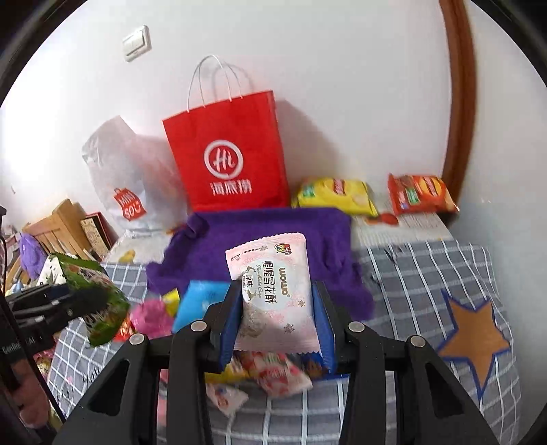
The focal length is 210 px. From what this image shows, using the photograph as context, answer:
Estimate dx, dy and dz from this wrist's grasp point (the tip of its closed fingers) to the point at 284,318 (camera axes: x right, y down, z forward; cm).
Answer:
(0.2, 0.8, -2.5)

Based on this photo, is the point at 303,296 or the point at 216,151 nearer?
the point at 303,296

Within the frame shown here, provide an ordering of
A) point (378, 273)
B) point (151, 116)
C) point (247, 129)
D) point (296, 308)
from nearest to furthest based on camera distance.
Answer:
point (296, 308) < point (378, 273) < point (247, 129) < point (151, 116)

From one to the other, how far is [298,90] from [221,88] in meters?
0.175

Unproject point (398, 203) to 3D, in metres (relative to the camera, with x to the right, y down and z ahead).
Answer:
(0.281, -0.069, 0.433)

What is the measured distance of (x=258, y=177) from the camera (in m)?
0.413

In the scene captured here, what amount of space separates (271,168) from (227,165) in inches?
3.60

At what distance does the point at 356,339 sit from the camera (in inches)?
2.69

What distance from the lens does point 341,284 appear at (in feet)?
0.906

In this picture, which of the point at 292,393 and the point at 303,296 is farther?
the point at 292,393

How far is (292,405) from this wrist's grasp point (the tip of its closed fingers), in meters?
0.176

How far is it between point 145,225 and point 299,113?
0.467 meters

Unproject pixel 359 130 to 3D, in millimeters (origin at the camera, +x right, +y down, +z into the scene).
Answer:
(193, -241, 431)

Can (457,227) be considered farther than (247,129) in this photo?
Yes

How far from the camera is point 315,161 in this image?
0.495 meters

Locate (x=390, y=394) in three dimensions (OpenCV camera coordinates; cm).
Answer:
(13.5, 19.3, 17.1)

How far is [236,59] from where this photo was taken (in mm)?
339

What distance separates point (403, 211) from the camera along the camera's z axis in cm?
42.8

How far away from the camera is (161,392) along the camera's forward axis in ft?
0.645

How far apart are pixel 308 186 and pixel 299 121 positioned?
15.6 cm

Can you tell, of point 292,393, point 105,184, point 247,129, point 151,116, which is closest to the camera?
point 292,393

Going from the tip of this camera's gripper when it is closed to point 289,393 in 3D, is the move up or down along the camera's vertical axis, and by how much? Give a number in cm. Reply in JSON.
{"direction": "down", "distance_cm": 14.6}

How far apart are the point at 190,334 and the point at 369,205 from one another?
0.448 metres

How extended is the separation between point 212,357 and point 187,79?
1.773 ft

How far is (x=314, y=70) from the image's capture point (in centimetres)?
35.1

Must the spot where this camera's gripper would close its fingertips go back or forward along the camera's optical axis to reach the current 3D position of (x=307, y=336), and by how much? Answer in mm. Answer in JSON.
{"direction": "back", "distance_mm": 24}

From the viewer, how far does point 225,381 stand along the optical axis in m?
0.175
